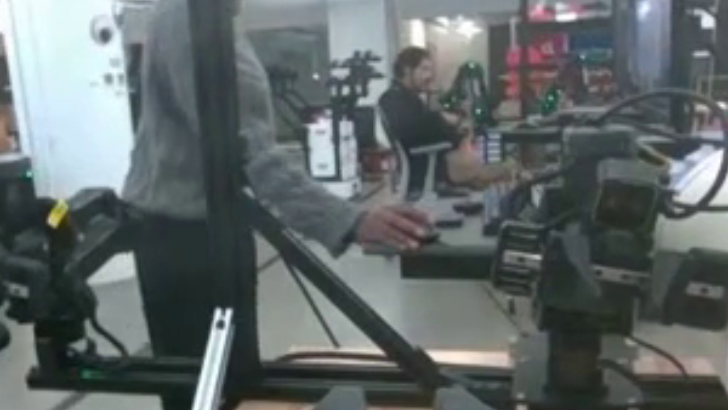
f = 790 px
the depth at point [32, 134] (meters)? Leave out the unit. 4.620
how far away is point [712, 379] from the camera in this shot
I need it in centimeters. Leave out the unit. 83.5
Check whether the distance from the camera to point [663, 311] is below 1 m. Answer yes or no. yes
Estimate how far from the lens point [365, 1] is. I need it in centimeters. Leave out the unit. 554.4
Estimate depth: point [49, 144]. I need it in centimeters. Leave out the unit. 467.4
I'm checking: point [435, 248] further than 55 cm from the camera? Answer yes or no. yes
